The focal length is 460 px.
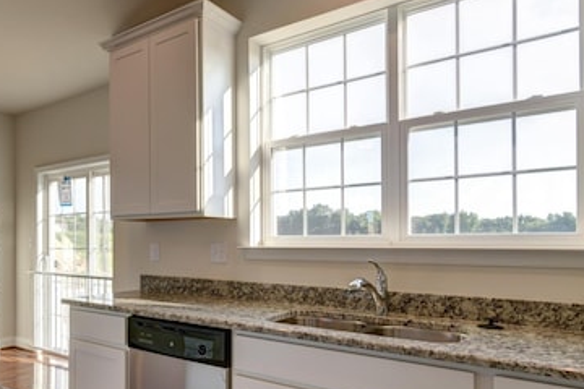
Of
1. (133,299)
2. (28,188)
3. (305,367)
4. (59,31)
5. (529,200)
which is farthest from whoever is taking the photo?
(28,188)

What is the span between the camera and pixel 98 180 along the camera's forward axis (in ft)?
13.8

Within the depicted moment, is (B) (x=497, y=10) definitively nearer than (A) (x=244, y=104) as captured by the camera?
Yes

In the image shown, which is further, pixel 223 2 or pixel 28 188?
pixel 28 188

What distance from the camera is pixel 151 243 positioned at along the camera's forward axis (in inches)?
120

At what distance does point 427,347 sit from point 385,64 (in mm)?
1461

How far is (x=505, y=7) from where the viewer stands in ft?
7.47

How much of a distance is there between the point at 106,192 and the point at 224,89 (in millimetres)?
2066

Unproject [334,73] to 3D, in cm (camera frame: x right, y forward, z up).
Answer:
(20, 261, 63)

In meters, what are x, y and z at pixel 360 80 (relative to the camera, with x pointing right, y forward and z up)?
(0.32, 2.52, 0.57)

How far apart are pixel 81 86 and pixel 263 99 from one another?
230cm

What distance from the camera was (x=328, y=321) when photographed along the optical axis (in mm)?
2153

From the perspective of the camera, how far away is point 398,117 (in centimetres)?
237

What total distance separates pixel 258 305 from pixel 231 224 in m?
0.55

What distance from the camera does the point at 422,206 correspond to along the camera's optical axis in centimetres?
229

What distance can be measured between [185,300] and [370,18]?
5.82 ft

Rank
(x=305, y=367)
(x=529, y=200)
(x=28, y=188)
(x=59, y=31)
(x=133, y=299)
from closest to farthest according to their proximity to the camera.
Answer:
(x=305, y=367)
(x=529, y=200)
(x=133, y=299)
(x=59, y=31)
(x=28, y=188)

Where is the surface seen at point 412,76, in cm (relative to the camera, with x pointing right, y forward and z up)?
(55, 240, 55)

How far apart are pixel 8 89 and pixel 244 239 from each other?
308 centimetres

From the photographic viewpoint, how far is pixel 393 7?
2458mm

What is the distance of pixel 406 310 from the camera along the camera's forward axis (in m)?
2.15

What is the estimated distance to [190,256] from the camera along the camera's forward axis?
2.84 meters

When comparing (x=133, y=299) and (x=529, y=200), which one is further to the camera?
(x=133, y=299)
